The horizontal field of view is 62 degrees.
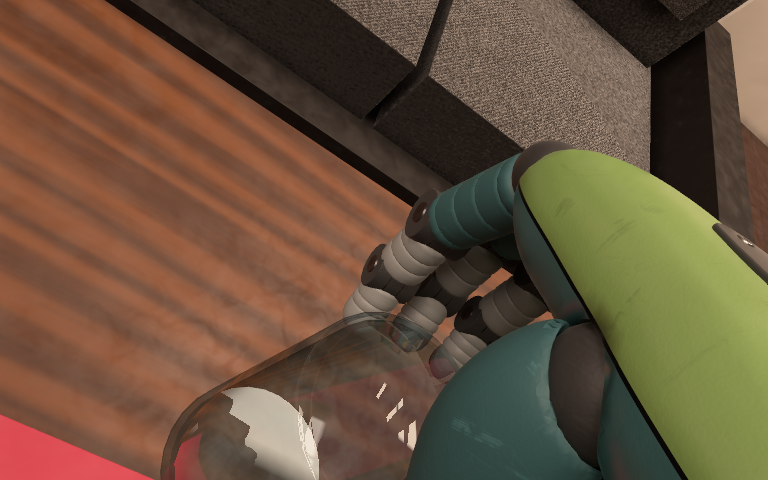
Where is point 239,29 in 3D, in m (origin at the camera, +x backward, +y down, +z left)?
(-1.267, -0.416, 0.286)

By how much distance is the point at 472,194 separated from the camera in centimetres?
15.7

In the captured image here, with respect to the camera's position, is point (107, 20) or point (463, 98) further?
point (463, 98)

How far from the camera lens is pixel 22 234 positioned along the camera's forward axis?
626 millimetres

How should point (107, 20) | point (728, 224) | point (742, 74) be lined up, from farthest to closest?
point (742, 74), point (728, 224), point (107, 20)

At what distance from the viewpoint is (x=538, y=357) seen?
0.097 metres

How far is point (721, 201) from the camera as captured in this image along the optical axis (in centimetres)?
140.8

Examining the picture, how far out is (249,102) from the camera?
849 millimetres

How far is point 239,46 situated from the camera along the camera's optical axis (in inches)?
49.79

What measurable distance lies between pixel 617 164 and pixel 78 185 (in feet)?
2.182

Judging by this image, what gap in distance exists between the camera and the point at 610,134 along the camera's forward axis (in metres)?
1.556

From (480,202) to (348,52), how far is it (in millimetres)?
1150

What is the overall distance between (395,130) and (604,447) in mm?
1314

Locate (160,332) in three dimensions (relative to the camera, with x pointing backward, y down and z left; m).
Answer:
(-0.665, 0.096, 0.232)

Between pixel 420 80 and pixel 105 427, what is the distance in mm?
892

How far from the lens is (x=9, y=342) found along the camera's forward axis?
1.916ft

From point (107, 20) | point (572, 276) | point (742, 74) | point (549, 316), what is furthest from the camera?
point (742, 74)

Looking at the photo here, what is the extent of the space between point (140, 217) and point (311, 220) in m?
0.216

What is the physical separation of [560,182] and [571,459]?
0.051 meters

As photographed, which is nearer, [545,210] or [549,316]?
[545,210]

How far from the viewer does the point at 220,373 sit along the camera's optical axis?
26.93 inches

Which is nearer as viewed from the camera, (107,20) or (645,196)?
(645,196)

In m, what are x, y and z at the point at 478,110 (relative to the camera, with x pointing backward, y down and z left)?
(-1.288, -0.260, -0.190)
